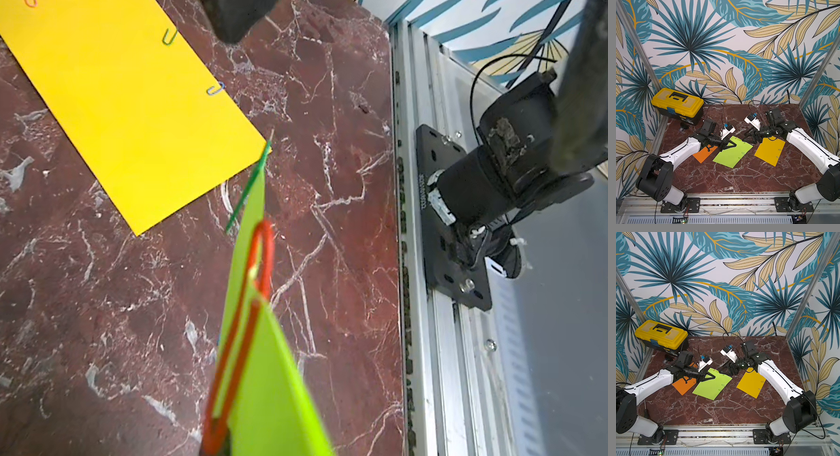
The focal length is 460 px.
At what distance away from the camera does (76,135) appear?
0.956 ft

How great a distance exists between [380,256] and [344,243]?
40mm

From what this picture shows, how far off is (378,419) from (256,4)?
31.3 cm

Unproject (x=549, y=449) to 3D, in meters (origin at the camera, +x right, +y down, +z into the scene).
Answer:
(0.195, 0.165, 0.433)

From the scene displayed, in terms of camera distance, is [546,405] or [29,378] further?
[546,405]

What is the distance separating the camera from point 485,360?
43.6cm

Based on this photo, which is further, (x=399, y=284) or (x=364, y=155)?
(x=364, y=155)

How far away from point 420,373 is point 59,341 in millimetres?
268

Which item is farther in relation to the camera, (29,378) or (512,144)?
(512,144)

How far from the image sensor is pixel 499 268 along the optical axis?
50.9 centimetres

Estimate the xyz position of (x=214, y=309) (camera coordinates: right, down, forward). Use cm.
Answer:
(-6.0, 4.9, 30.3)

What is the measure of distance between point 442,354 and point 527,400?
9.2 cm

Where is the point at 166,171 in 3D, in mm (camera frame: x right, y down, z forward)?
(-102, -39, 324)

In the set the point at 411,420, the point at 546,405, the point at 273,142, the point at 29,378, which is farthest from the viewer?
the point at 546,405

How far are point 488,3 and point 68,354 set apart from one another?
673 millimetres

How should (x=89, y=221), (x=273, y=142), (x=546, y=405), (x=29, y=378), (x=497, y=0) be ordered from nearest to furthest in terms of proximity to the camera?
(x=29, y=378) → (x=89, y=221) → (x=273, y=142) → (x=546, y=405) → (x=497, y=0)

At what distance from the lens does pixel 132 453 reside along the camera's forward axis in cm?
24.0

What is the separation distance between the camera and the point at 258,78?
1.429 feet

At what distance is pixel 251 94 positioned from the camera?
419mm

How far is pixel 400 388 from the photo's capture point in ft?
1.219

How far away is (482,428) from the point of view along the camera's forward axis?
39.8cm

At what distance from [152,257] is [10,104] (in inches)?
5.34

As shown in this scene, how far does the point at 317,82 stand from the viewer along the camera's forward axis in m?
0.491
